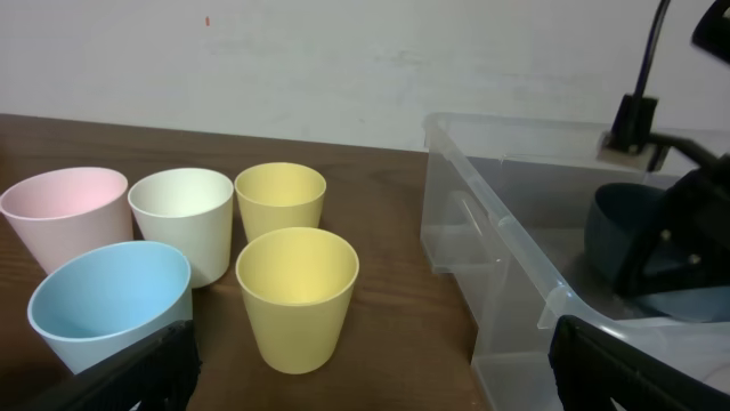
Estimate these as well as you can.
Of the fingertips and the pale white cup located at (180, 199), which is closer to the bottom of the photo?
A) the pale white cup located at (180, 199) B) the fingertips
B)
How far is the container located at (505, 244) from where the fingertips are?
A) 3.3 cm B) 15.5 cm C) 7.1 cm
B)
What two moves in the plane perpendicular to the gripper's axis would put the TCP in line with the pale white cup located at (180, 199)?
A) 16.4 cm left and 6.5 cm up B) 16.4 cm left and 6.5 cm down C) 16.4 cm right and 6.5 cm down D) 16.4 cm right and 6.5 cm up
B)
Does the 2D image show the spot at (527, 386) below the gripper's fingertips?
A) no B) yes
B)
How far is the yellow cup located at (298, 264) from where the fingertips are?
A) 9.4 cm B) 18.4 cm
B)
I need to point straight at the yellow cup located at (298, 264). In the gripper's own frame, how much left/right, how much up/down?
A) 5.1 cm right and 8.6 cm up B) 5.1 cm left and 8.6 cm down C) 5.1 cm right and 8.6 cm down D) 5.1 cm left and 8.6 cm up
B)
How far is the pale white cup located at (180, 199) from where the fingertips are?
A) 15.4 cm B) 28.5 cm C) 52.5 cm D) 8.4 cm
B)
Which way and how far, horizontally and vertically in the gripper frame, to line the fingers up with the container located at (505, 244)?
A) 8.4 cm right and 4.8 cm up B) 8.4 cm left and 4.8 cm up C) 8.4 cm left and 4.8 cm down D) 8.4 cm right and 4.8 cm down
D)
